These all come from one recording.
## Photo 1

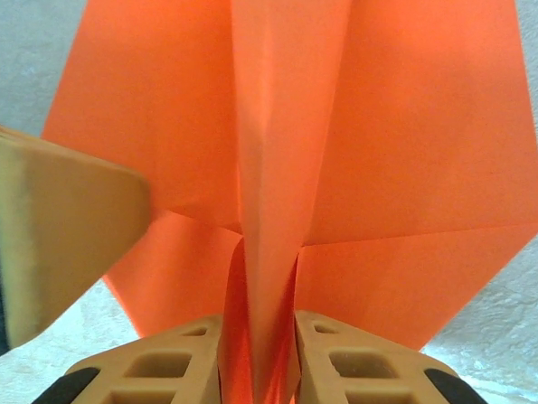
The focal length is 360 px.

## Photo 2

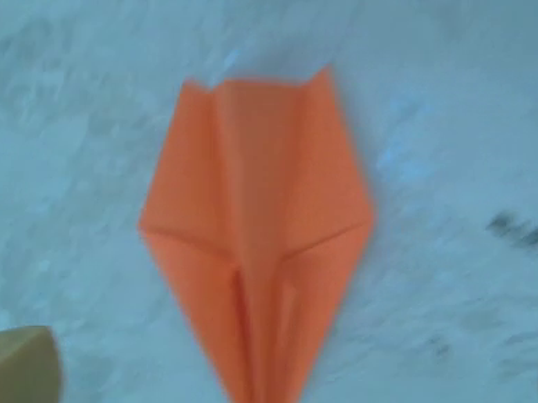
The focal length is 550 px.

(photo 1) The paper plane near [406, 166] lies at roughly 3.9 in from the camera.
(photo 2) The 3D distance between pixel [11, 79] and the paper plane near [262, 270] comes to 8.8 in.
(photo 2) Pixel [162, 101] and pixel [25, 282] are 5.3 in apart.
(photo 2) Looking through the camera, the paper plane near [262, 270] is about 11.3 in away.
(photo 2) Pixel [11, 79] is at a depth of 14.5 in.
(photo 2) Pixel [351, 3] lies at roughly 12.9 in from the camera.
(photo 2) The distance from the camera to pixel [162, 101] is 13.4 in.
